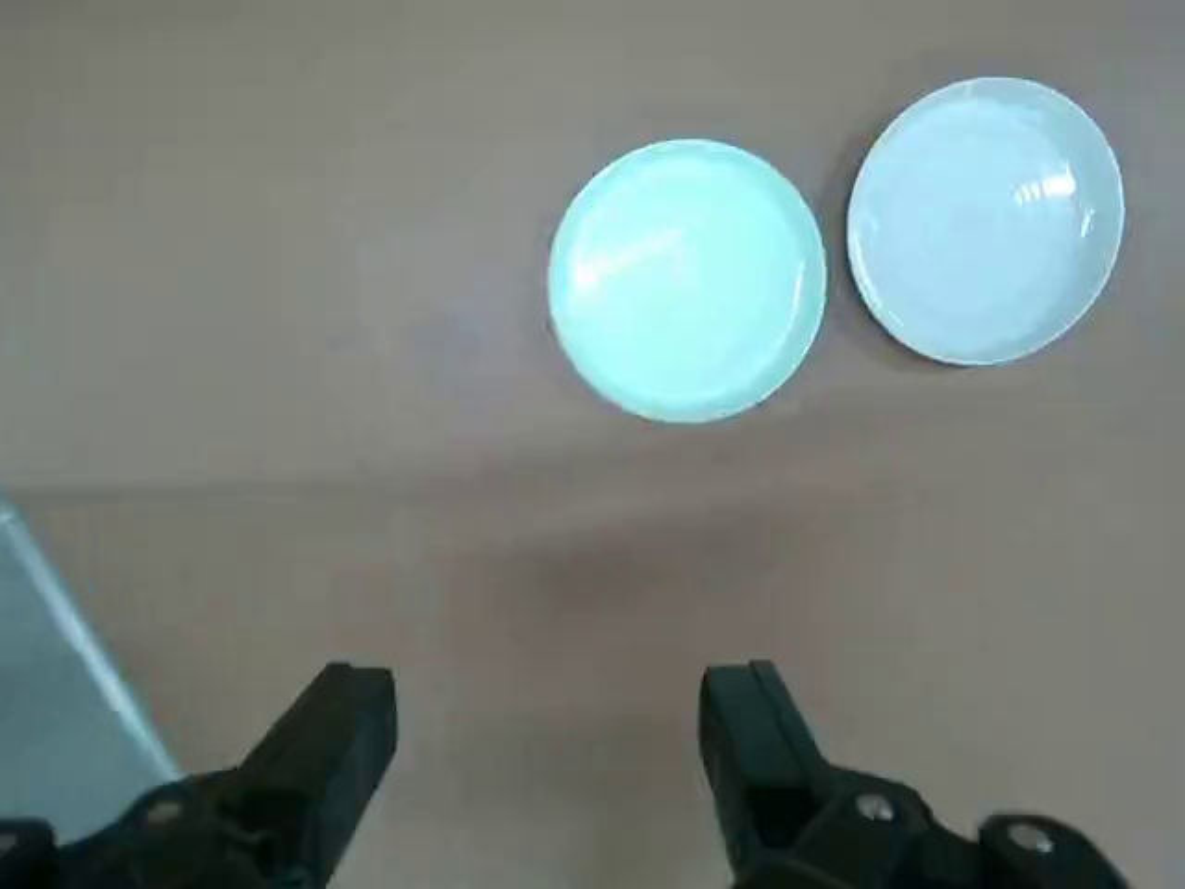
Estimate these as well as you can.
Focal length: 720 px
(1) If this photo were mirrored left to right, would the white plate at (985,212) end up on the left half?
Solution: yes
(2) Say someone nudges the white plate at (985,212) straight away from the middle of the picture. Would it slide right or left?
Solution: right
